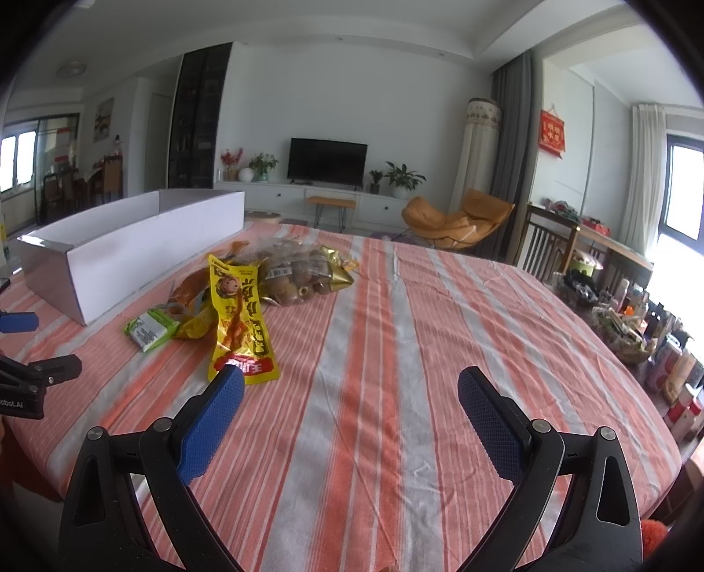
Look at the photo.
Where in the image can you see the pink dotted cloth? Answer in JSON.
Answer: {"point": null}
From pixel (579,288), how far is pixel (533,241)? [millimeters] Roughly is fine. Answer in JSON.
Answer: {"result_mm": 1523}
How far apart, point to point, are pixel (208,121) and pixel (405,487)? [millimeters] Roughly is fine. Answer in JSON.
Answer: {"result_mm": 3442}
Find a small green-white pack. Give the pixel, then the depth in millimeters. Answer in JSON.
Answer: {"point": [150, 328], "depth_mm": 209}
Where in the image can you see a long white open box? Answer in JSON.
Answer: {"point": [128, 247]}
